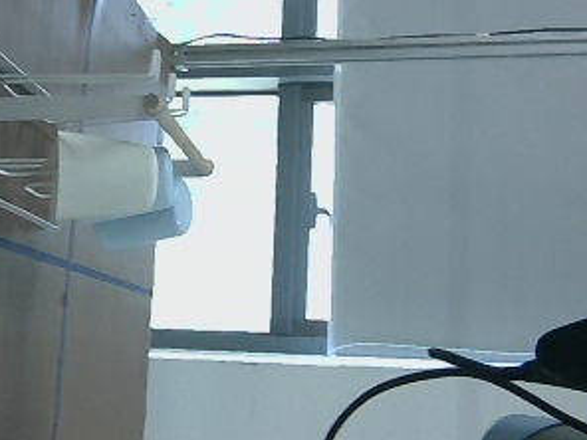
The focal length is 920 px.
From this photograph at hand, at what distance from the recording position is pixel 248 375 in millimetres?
2446

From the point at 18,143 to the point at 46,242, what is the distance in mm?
128

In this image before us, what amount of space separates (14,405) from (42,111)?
314 mm

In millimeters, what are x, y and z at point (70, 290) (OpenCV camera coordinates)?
(-254, 81, 1032)

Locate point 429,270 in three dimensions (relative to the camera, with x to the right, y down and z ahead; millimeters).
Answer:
(365, 137, 2560)

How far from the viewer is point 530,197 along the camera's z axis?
2553 millimetres

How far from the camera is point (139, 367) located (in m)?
1.343

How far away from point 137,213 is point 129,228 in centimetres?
9.3

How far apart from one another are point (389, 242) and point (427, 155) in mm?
263

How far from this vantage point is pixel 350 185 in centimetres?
262.0

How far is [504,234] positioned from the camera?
254.7cm

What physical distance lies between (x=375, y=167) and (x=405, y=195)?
113 mm

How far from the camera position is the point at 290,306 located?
108.86 inches

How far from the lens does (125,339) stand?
126.9cm

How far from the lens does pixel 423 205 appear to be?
2.586m

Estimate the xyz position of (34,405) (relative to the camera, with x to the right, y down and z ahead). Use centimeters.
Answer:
(-26.8, 19.3, 93.7)

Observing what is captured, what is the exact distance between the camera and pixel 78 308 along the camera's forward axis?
106.5 cm
